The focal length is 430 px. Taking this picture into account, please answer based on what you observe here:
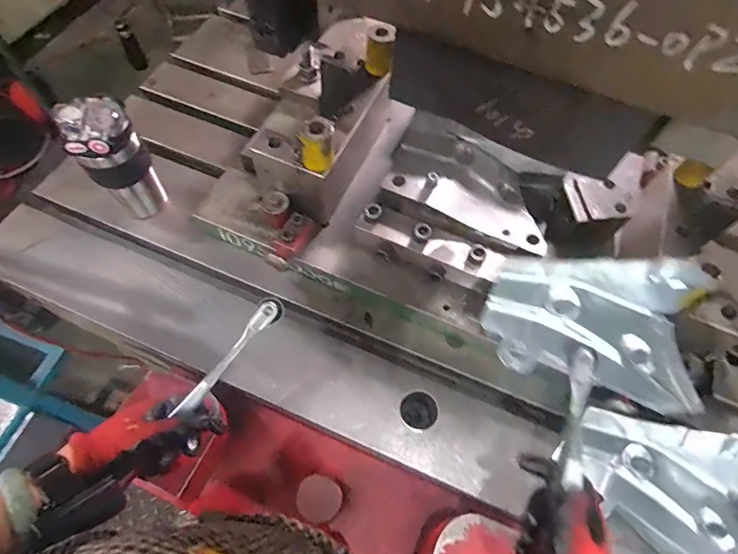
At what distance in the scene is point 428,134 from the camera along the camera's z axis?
0.651 metres

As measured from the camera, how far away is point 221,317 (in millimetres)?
634

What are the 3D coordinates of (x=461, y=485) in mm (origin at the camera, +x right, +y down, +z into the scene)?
(115, 260, 536)

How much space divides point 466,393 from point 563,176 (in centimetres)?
35.8

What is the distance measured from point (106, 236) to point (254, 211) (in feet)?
0.737

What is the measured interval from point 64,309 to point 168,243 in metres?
0.170

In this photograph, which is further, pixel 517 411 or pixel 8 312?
pixel 8 312

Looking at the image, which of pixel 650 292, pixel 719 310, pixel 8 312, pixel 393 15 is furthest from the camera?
pixel 8 312

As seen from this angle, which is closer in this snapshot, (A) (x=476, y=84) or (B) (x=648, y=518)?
(A) (x=476, y=84)

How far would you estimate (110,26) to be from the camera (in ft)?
5.968

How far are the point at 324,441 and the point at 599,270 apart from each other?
1.361 feet

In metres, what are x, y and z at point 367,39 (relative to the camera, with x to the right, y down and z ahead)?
(-0.003, -0.344, 0.622)

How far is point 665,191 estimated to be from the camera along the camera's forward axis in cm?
59.0

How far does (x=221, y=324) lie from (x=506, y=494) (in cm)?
44.6

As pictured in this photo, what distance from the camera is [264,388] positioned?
55.9 centimetres

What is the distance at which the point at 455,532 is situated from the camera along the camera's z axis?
0.490m

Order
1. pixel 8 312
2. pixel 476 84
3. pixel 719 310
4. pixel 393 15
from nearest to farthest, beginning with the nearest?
pixel 393 15, pixel 476 84, pixel 719 310, pixel 8 312

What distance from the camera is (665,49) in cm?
26.9

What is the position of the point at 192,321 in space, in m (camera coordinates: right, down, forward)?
(-0.259, 0.066, 0.633)

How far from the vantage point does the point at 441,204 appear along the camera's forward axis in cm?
60.5

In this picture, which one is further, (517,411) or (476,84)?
(517,411)

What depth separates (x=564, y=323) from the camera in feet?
1.474

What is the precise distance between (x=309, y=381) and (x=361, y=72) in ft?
1.482
